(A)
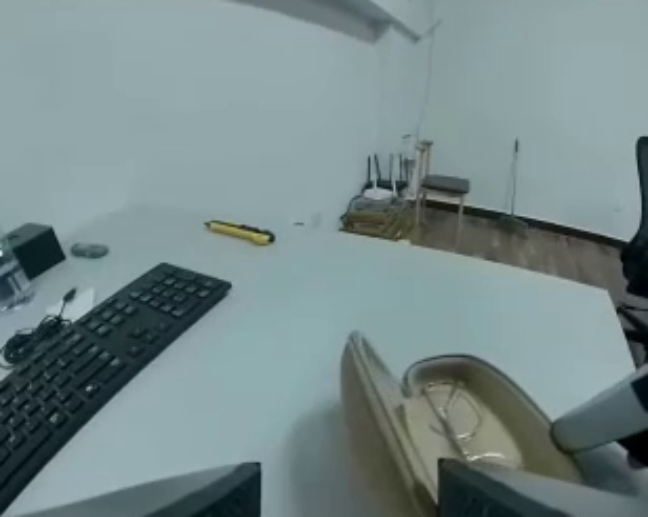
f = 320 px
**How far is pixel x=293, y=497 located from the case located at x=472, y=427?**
0.13 metres

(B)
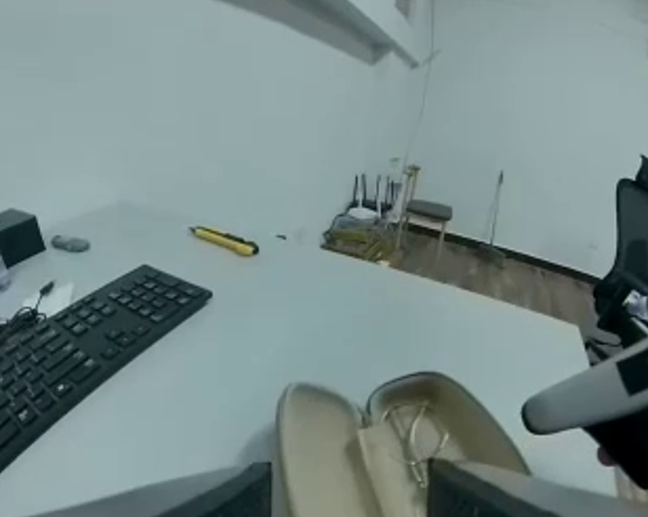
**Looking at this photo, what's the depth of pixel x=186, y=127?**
0.89 metres

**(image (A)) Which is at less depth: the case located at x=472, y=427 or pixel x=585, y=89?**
the case located at x=472, y=427

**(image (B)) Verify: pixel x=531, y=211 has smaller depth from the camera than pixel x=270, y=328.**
no

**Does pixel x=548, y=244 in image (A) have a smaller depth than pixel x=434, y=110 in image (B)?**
yes

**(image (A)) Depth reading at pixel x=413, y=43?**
2.23 metres

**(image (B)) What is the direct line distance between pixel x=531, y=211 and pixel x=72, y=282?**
2.91 metres

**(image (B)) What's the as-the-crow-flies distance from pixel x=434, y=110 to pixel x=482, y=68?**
0.52 metres

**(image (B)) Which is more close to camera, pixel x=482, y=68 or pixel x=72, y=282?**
pixel x=72, y=282

